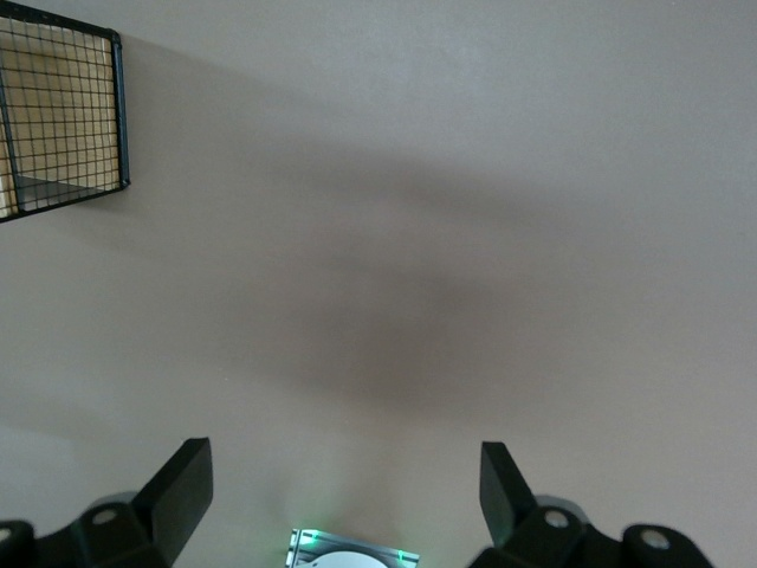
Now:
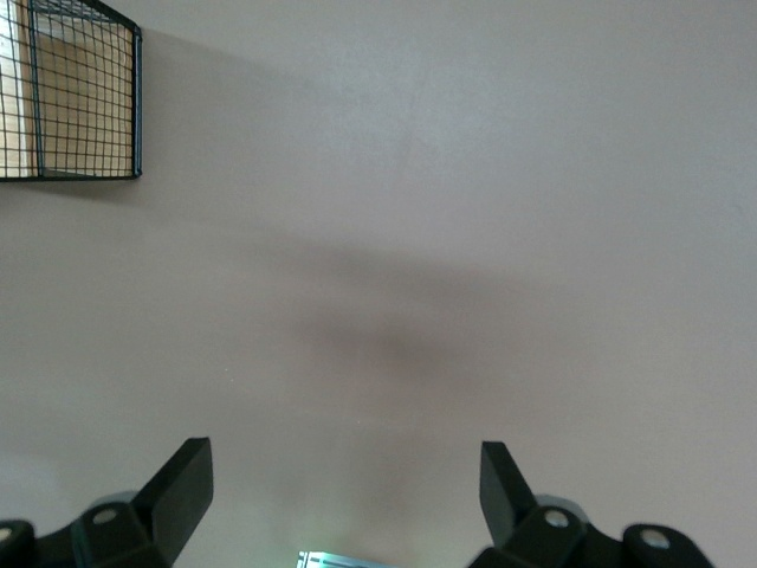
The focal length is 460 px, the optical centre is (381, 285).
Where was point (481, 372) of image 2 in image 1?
[467, 380]
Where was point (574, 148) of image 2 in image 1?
[571, 165]
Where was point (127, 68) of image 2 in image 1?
[106, 78]
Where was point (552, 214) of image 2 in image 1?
[545, 232]
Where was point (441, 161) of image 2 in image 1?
[431, 176]
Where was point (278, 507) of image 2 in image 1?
[274, 490]
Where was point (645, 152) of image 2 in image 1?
[647, 170]
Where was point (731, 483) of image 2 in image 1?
[709, 490]
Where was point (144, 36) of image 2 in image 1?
[124, 42]
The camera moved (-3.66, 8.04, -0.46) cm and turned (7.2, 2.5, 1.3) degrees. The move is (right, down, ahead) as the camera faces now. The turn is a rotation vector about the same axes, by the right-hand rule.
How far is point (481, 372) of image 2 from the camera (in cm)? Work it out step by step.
In image 1: (467, 380)
Lens distortion: small
Corrected for the turn = (467, 380) rotated by (-7.2, -2.5, -1.3) degrees = (452, 439)
Disparity in y = 439 - 372 = 67 px
Pixels from centre = 439 - 285 = 154 px
Depth = (focal length * move down - pixels from centre * move ahead) / disparity = (460 * 8.04 - 154 * (-0.46)) / 67 = (3698.4 - (-70.84)) / 67 = 3769.24 / 67 = 56.3 cm
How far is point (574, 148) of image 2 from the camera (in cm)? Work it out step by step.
In image 1: (571, 165)
Lens distortion: small
Corrected for the turn = (571, 165) rotated by (-7.2, -2.5, -1.3) degrees = (542, 223)
Disparity in y = 223 - 148 = 75 px
Pixels from centre = 223 - 285 = -62 px
Depth = (focal length * move down - pixels from centre * move ahead) / disparity = (460 * 8.04 - (-62) * (-0.46)) / 75 = (3698.4 - 28.52) / 75 = 3669.88 / 75 = 48.9 cm
